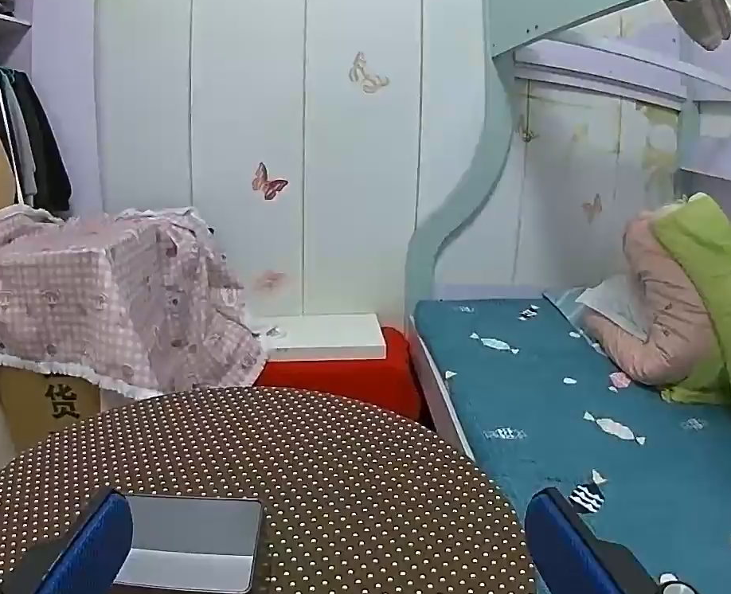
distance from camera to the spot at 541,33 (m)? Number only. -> 1.14
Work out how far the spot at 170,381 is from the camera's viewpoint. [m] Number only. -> 1.28
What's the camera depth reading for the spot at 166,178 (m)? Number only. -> 1.62
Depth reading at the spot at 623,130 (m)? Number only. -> 1.68
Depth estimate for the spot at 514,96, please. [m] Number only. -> 1.61
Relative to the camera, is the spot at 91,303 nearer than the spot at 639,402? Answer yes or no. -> yes
